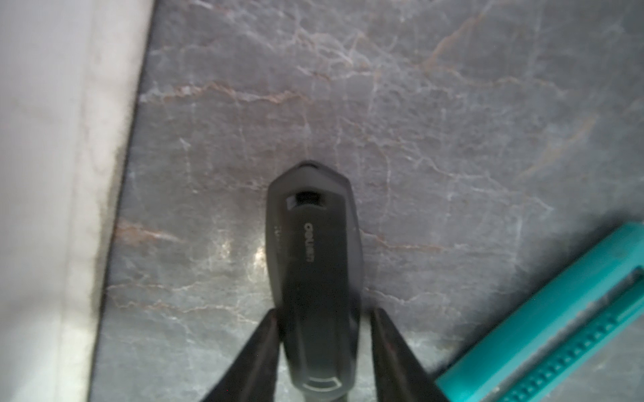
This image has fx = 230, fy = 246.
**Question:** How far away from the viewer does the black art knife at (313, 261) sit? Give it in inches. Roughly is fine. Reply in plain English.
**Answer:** Around 3 inches.

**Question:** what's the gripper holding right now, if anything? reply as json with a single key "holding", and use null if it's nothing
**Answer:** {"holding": null}

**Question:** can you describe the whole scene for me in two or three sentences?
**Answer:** a slim black tool with a small logo lies on a grey marbled surface, with two dark, blurry gripper fingers on either side of its lower end. a teal plastic tool with a ridged slot is partly in view at the lower right. a pale, whitish edge runs down the left side.

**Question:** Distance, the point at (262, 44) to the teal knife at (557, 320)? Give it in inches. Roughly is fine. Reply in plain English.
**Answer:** It's about 5 inches.

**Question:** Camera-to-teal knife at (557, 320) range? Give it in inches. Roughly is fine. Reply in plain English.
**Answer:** 3 inches, roughly.

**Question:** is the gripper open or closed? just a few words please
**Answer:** it looks open

